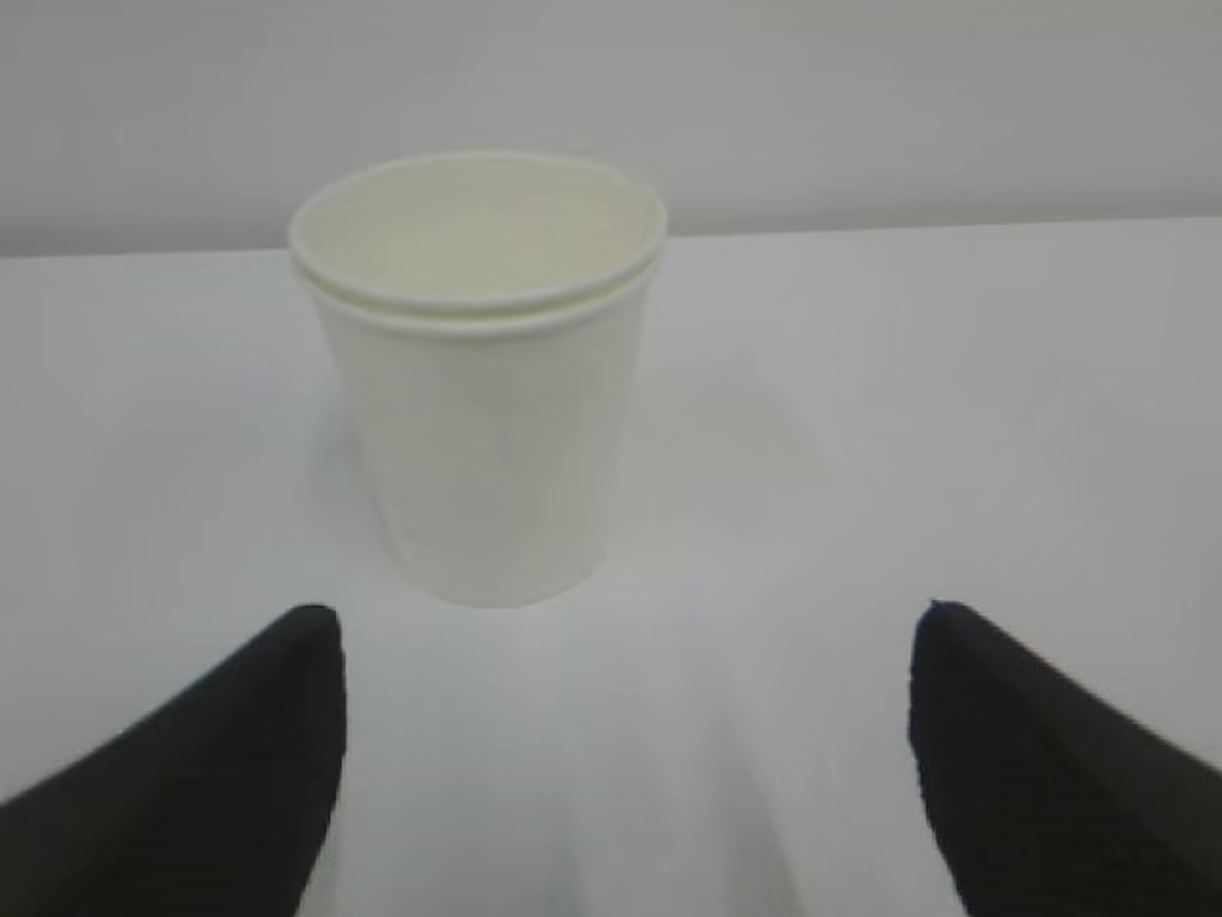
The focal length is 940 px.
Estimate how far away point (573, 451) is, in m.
0.19
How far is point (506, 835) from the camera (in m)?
0.17
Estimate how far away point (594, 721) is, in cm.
19.1
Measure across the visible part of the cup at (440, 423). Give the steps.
Real size ≈ 9.8 cm
Opposite edges: (411, 574), (493, 154)
Apparent size = √((493 − 411)² + (574 − 154)²) = 428 px
